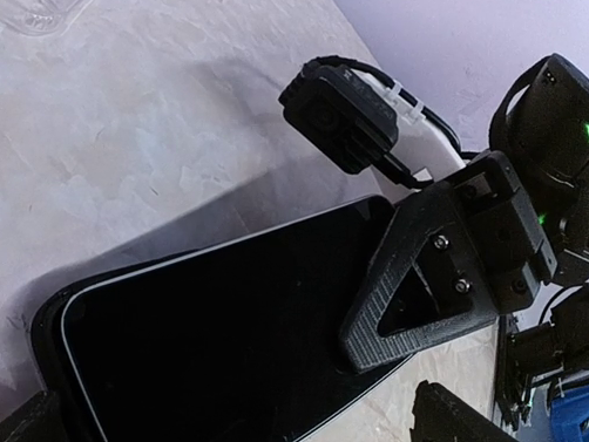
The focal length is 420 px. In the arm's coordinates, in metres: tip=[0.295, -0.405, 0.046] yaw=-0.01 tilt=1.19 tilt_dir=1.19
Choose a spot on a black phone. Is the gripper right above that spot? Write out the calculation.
Black phone: pixel (191, 365)
Spot straight below the gripper: (197, 419)
Offset right in the picture: about -0.002 m
Offset up in the picture: about 0.016 m
Picture right, in the arm's axes = (cos(yaw), sin(yaw)) = (cos(-0.01), sin(-0.01)) = (1.000, -0.010)
Picture up, in the arm's axes = (-sin(yaw), cos(yaw)) = (0.010, 1.000)
Move = offset right * picture right + offset up * picture up = -0.002 * (1.000, -0.010) + 0.016 * (0.010, 1.000) = (-0.002, 0.016) m
Target = tip + move = (0.295, -0.405) + (-0.002, 0.016) = (0.293, -0.389) m
Length of the move = sqrt((-0.002)^2 + 0.016^2) = 0.016 m
Lined up (within 0.02 m)? 0.016 < 0.02, so yes
